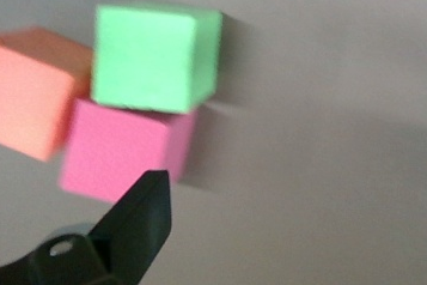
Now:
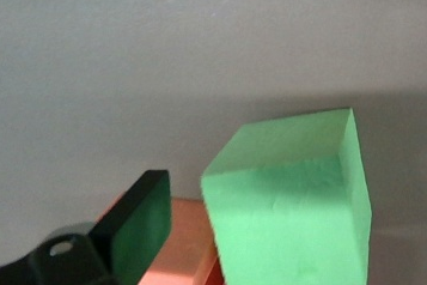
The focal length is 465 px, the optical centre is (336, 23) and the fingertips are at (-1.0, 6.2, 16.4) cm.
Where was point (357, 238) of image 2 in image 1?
[191, 77]
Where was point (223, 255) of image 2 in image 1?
[98, 65]
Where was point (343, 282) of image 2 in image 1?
[174, 104]
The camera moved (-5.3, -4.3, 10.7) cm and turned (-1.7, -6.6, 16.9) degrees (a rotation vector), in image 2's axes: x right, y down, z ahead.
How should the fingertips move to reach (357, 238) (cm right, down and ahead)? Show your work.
Match in image 1: (191, 77)
Lens distortion: small
With the camera's turn undone = (191, 77) rotated by (1.7, 6.6, -16.9) degrees = (267, 93)
Shift in y = 93 - 238 = -145 px
Pixels from centre = 93 - 23 = 70 px
Depth = (focal length * move down - pixels from centre * move ahead) / shift = (465 * (-4.3) - 70 * 10.7) / (-145) = (-1999.5 - 749) / (-145) = -2748.5 / (-145) = 19.0 cm
Right of the camera = (x - centre x) * depth / focal length = (357 - 336) * 19.0 / 465 = 0.9 cm
Down from the camera = (y - centre y) * depth / focal length = (238 - 23) * 19.0 / 465 = 8.8 cm
From the fingertips = (right, down, depth) - fingertips = (0.9, 8.8, 19.0) - (-1.0, 6.2, 16.4) = (1.9, 2.6, 2.6) cm
Between the fingers? no
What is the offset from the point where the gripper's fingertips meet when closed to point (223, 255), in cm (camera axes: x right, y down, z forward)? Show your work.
Match in image 1: (98, 65)
Lens distortion: small
With the camera's turn undone = (98, 65) rotated by (1.7, 6.6, -16.9) degrees = (181, 106)
Shift in y = 106 - 255 = -149 px
Pixels from centre = 106 - 23 = 83 px
Depth = (focal length * move down - pixels from centre * move ahead) / shift = (465 * (-4.3) - 83 * 10.7) / (-149) = (-1999.5 - 888.1) / (-149) = -2887.6 / (-149) = 19.4 cm
Right of the camera = (x - centre x) * depth / focal length = (223 - 336) * 19.4 / 465 = -4.7 cm
Down from the camera = (y - centre y) * depth / focal length = (255 - 23) * 19.4 / 465 = 9.7 cm
From the fingertips = (right, down, depth) - fingertips = (-4.7, 9.7, 19.4) - (-1.0, 6.2, 16.4) = (-3.7, 3.5, 3.0) cm
Between the fingers? no
